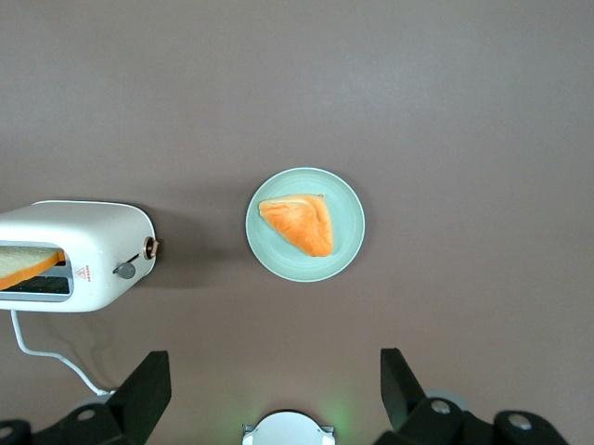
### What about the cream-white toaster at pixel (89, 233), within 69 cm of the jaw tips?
yes

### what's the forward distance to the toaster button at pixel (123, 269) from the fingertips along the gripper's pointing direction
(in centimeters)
33.9

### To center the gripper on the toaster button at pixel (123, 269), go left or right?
left

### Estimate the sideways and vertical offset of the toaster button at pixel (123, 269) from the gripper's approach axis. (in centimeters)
24.1 to the left; 5.6 down

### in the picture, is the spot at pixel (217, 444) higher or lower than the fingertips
lower

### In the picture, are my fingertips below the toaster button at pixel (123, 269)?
yes

